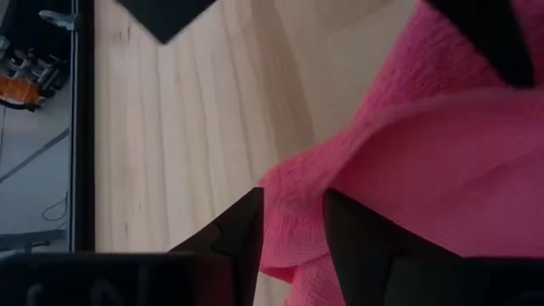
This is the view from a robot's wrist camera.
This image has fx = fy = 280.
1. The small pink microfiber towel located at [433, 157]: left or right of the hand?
Pretty sure it's right.
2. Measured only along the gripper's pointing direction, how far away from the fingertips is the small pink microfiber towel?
Estimated 0.6 centimetres.
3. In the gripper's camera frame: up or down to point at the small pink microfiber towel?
Up in the wrist-cam view.
